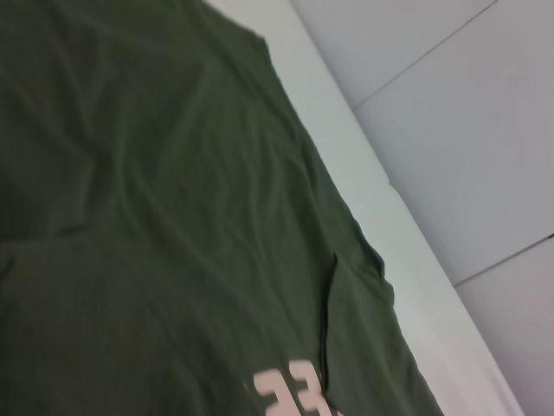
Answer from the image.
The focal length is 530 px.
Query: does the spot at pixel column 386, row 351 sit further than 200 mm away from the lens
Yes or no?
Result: yes
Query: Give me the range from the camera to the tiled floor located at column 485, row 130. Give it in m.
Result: 0.900 m
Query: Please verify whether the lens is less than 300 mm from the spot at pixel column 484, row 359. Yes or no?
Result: no
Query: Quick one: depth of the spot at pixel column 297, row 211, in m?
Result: 0.506 m
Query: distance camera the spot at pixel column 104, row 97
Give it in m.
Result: 0.353 m
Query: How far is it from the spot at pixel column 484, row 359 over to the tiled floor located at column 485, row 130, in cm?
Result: 38.0 cm
